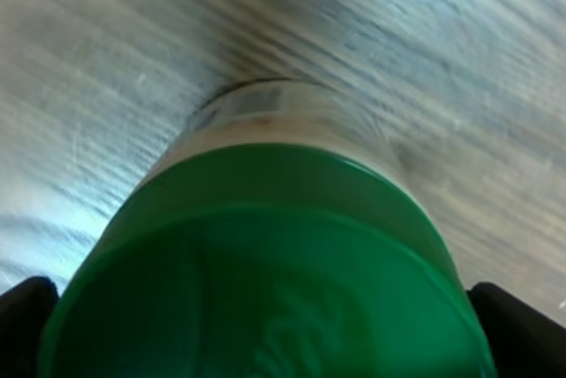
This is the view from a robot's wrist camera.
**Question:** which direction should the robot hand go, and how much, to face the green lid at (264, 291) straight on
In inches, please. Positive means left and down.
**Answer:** 0.0, -0.9

